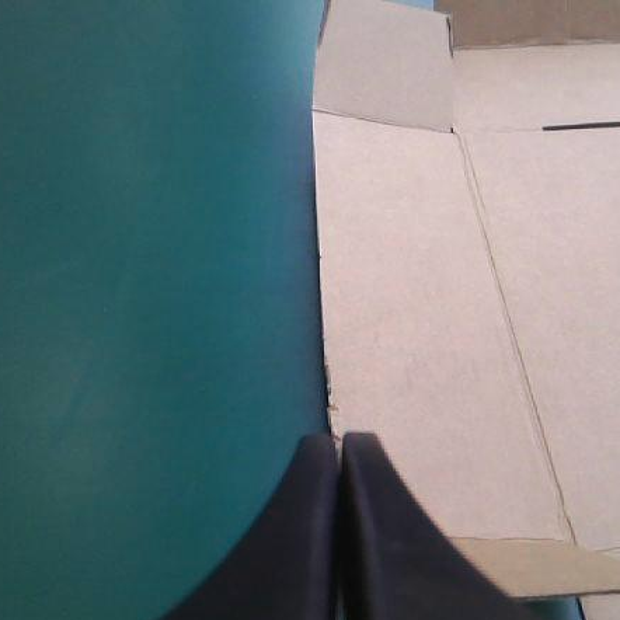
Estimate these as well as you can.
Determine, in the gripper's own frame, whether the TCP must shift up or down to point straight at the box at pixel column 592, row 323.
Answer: down
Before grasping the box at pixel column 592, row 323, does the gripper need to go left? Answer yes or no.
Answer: no
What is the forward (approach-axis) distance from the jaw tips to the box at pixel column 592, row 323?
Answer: about 23.6 cm
